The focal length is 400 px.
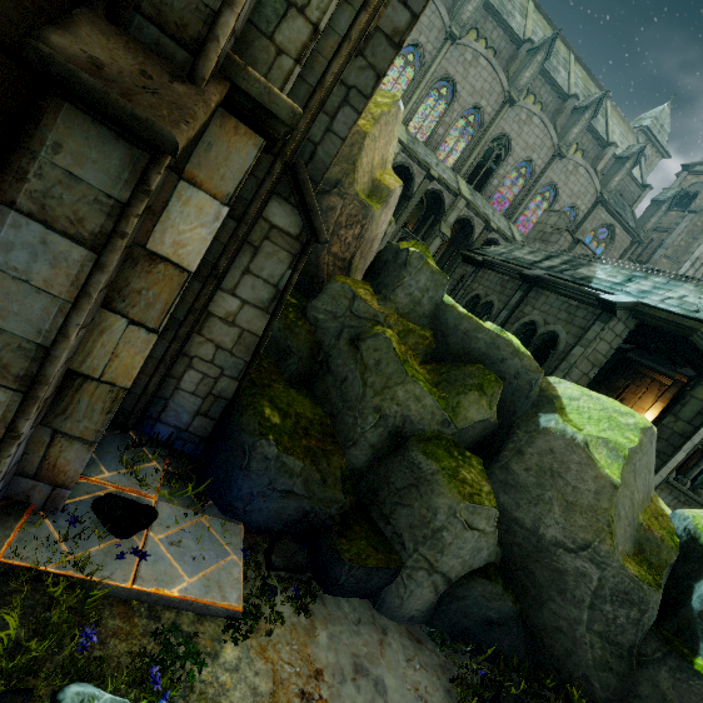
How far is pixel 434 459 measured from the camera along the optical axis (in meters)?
5.59

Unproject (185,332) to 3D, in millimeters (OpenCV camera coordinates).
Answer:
(-2116, -245, 5104)

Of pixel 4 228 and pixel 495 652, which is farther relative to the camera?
pixel 495 652

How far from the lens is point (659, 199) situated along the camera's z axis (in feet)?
117

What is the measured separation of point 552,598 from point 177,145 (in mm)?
6694

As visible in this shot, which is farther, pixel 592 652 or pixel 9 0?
pixel 592 652

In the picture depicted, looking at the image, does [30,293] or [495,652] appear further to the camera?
[495,652]

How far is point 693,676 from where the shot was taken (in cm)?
483

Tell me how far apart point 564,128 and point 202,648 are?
127 feet

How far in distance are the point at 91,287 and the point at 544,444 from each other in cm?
645

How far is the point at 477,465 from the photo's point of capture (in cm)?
592

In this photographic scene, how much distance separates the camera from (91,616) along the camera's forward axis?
11.3 feet

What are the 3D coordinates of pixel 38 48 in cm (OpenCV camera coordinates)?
(-161, -156, 206)

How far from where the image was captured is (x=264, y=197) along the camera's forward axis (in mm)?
4769

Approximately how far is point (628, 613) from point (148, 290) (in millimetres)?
6987

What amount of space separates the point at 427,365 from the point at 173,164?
17.1 ft

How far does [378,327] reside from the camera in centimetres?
687

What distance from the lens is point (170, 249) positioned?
327cm

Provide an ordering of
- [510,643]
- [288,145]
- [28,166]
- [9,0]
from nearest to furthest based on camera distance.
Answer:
[28,166]
[9,0]
[288,145]
[510,643]

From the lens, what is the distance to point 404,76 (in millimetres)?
38673

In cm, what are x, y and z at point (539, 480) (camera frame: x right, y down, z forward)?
(288, 198, 612)

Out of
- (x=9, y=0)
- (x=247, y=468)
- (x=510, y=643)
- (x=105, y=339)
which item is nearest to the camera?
(x=9, y=0)

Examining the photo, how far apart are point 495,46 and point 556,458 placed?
3595 cm
